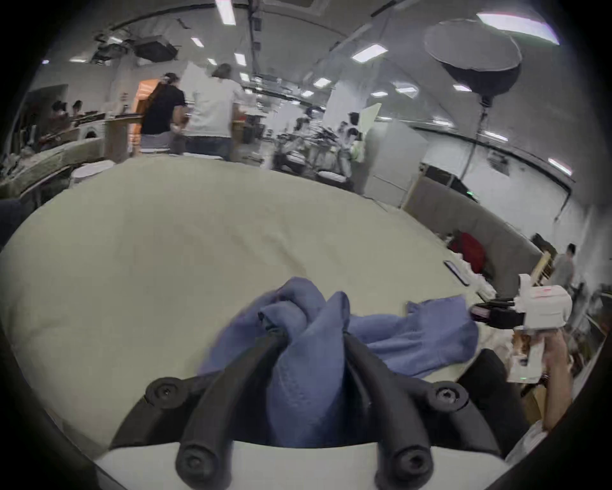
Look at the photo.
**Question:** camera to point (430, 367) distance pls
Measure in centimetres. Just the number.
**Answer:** 17.7

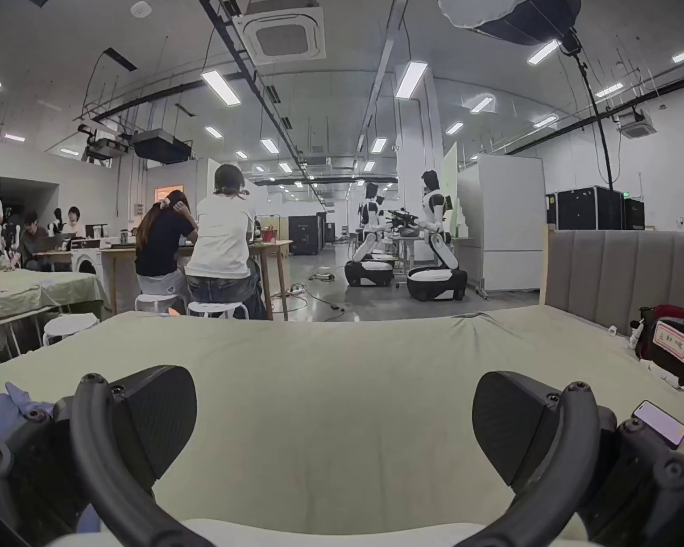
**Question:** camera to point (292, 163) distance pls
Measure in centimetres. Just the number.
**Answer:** 772.8

